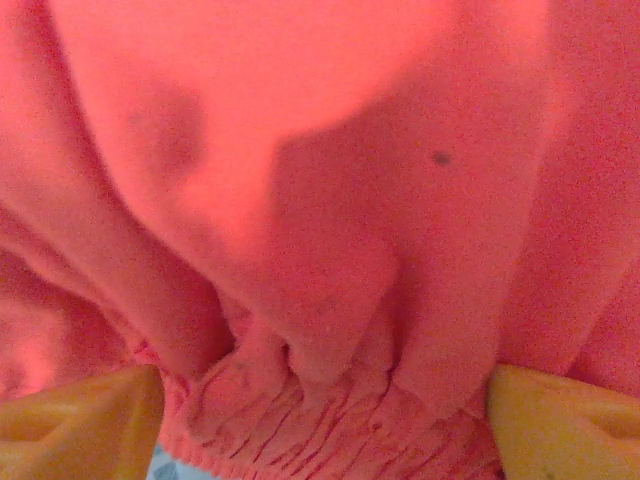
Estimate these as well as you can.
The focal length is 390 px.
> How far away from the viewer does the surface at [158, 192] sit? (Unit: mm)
66 mm
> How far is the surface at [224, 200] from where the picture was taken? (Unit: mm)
67 mm
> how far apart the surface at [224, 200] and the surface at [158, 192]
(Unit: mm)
11 mm
